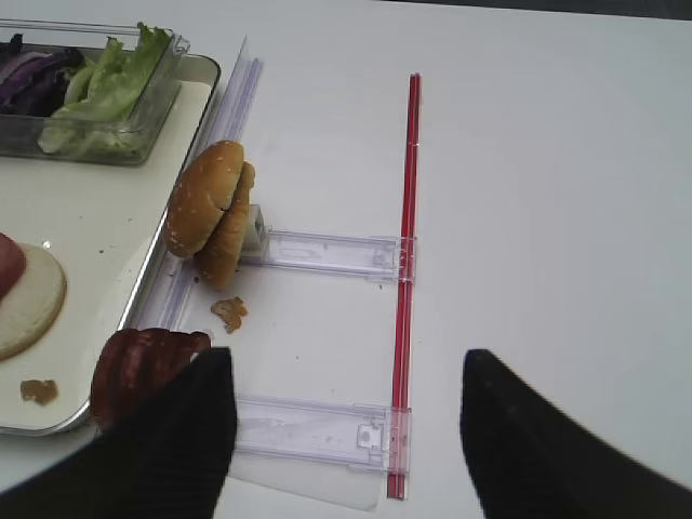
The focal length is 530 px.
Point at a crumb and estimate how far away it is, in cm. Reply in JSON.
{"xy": [229, 308], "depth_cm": 37.5}
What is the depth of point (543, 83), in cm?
52.7
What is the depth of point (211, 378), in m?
0.102
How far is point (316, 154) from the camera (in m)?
0.467
